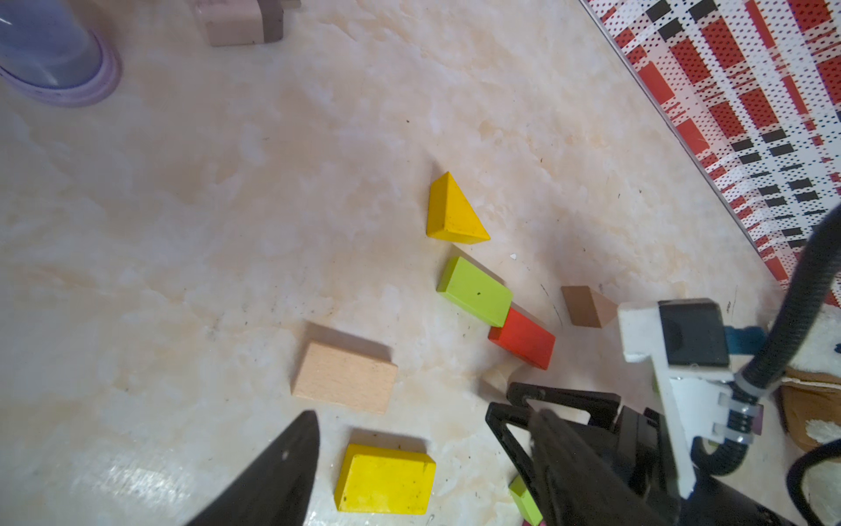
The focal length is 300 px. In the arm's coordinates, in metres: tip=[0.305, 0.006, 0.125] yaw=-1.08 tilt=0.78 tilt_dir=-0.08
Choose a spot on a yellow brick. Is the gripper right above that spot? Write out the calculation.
Yellow brick: pixel (386, 479)
Where the gripper would land: (350, 372)
Offset right in the picture ≈ 0.026 m
Offset up in the picture ≈ -0.062 m
Picture right, in the arm's axes = (cos(yaw), sin(yaw)) = (cos(-1.08), sin(-1.08)) = (0.471, -0.882)
Picture up, in the arm's axes = (-sin(yaw), cos(yaw)) = (0.882, 0.471)
Move = offset right × picture right + offset up × picture up = 0.026 × (0.471, -0.882) + (-0.062) × (0.882, 0.471) = (-0.042, -0.052) m
Goal = tip + move = (0.305, 0.006) + (-0.042, -0.052) = (0.263, -0.046) m
Length of the move = √((-0.042)² + (-0.052)²) = 0.067 m
Lined up (within 0.02 m)? 0.067 ≥ 0.02, so no
